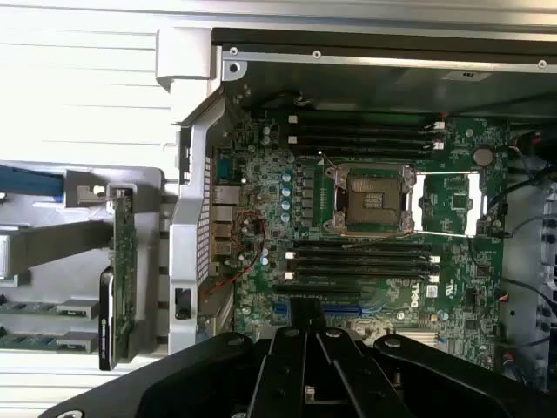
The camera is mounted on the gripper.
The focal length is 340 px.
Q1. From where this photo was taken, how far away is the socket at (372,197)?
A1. about 354 millimetres

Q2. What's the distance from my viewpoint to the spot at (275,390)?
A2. about 77 millimetres

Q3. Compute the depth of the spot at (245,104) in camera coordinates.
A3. about 336 millimetres

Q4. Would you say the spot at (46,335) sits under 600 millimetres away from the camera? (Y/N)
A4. Y

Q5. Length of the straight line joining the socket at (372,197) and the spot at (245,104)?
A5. about 159 millimetres

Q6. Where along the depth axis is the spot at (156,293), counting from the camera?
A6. about 378 millimetres

